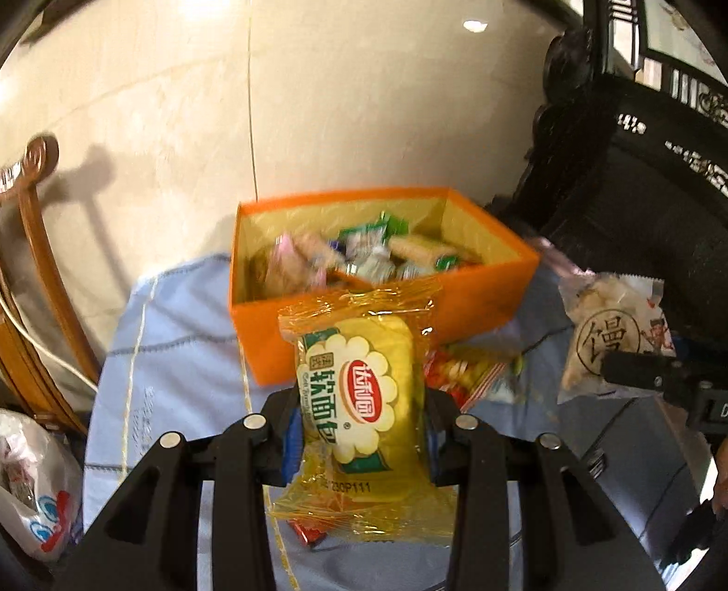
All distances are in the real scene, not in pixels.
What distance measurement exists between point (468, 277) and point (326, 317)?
0.657 ft

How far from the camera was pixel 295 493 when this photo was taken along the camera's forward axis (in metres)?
0.101

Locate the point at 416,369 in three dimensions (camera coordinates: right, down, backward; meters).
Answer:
(0.018, 0.025, -0.095)

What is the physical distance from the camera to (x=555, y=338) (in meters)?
0.355

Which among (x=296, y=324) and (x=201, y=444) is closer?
(x=201, y=444)

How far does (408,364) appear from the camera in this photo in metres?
0.093

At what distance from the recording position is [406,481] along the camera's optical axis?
86mm

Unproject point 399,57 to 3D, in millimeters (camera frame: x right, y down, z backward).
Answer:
(54, -354, -315)

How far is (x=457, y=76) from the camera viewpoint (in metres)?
0.349

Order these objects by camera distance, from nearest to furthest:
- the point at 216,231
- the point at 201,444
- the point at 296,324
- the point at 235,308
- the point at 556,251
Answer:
the point at 201,444, the point at 296,324, the point at 235,308, the point at 216,231, the point at 556,251

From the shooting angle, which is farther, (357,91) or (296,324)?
(357,91)

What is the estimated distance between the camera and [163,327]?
325mm

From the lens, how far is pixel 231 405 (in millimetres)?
260

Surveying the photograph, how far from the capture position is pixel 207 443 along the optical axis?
7.1 cm

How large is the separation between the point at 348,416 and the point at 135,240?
19.56 inches

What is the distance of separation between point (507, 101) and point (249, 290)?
0.544 m

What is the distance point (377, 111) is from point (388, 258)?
229 mm

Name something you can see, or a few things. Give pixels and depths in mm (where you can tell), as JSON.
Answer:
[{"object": "wooden chair", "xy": [52, 282]}, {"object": "plastic bag", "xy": [29, 494]}, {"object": "yellow soft-bread packet", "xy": [364, 396], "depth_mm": 89}, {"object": "orange box", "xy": [480, 294], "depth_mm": 297}, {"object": "white bag", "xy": [611, 331]}, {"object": "red-and-yellow packet", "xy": [462, 373], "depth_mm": 240}]
